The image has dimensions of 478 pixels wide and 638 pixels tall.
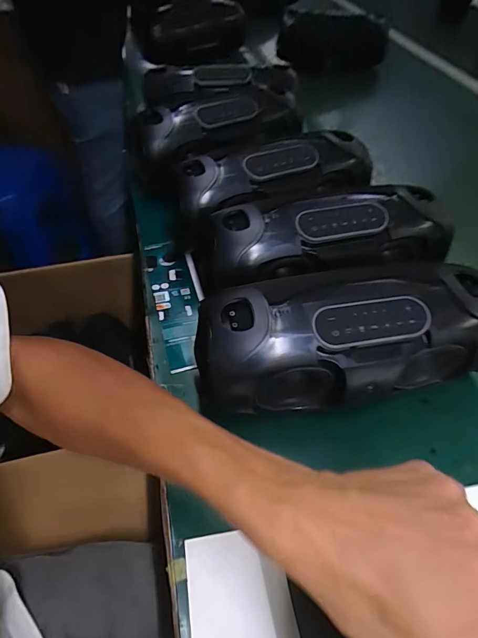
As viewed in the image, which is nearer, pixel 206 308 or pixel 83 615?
pixel 206 308

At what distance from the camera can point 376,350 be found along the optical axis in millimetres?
341

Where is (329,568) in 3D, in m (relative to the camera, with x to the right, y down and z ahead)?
(0.046, 0.126, 0.198)

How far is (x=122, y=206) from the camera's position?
124.4 centimetres

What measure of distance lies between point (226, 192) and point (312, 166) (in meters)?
0.124

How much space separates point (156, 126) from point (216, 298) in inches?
14.56

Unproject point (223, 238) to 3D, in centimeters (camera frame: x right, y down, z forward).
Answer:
(-1.7, -8.9, 43.4)

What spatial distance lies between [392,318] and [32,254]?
1518 mm

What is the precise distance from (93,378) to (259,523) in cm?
15.5

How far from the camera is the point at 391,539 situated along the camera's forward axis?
19.9 cm

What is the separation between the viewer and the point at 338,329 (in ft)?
1.085

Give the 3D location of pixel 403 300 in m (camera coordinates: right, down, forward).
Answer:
(0.147, -0.017, 0.349)

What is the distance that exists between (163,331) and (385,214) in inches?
11.37

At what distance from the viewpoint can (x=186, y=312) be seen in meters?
0.504

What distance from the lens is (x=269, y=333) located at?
33.3 centimetres

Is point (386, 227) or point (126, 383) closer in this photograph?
point (126, 383)

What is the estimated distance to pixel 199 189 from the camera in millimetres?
510

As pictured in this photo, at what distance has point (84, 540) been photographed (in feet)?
1.760

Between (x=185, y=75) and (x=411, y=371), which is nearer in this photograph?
(x=411, y=371)

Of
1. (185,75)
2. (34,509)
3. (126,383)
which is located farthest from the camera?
(185,75)

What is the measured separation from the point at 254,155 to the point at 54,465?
48.2 cm

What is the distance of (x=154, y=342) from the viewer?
1.548 feet

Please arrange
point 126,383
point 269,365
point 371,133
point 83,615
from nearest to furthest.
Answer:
point 126,383, point 269,365, point 83,615, point 371,133
